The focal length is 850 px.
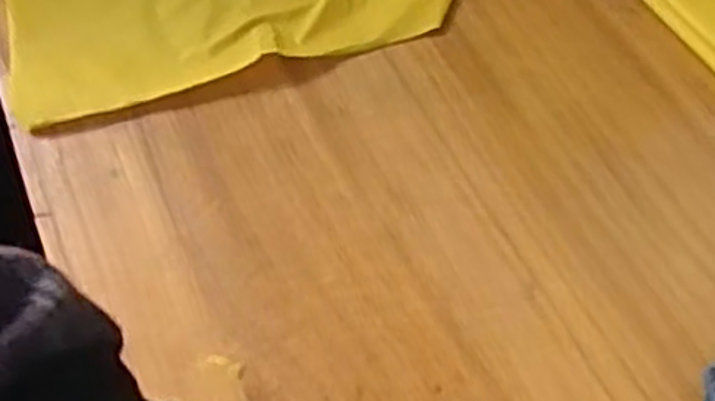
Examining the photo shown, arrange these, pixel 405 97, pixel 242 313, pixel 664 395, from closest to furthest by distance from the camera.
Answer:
pixel 664 395
pixel 242 313
pixel 405 97

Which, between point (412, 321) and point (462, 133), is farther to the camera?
point (462, 133)

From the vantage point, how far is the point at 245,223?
1.575 feet

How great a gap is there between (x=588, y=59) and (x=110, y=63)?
29.1cm

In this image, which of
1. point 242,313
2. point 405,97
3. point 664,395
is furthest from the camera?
point 405,97

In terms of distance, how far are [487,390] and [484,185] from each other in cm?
11.7

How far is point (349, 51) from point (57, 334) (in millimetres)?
268

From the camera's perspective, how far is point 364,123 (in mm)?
506

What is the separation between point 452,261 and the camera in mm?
447

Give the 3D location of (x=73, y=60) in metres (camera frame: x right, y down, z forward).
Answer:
(-0.169, -0.087, 0.560)

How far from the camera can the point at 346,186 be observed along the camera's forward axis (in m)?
0.485

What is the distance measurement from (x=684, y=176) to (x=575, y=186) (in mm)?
64

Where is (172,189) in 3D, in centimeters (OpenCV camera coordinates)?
(-9.9, -0.7, 50.0)

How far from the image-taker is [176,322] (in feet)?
1.484

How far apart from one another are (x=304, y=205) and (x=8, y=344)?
7.61 inches

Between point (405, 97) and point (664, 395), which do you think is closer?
point (664, 395)

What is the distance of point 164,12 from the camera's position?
57.2 centimetres

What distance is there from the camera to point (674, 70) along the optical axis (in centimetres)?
48.8

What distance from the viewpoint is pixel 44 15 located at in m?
0.596

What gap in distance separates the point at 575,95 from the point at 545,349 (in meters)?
0.159

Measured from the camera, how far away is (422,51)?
1.736 feet

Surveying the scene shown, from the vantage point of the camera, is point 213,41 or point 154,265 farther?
point 213,41

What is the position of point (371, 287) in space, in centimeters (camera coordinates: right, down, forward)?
(0.8, 4.5, 44.9)
